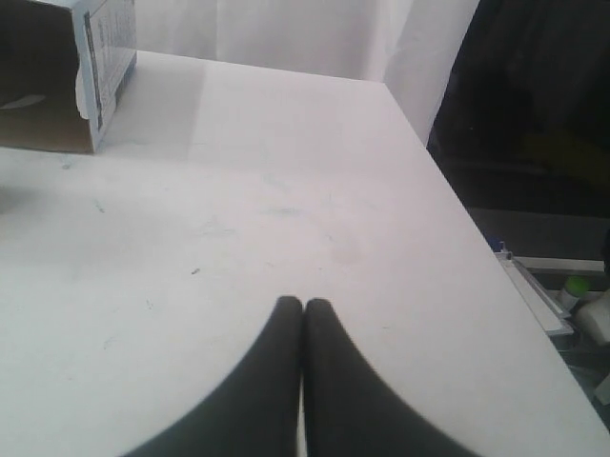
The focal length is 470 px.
range to the box at pixel (95,68)	16.7 inches
point (331,132) depth value	23.1 inches
point (118,332) depth (from camera)	11.8 inches
point (98,17) distance to camera	16.7 inches
greater camera distance (point (541,110), point (445,228))	point (541,110)
measured depth of point (345,143)	22.4 inches
point (298,230) depth	16.3 inches
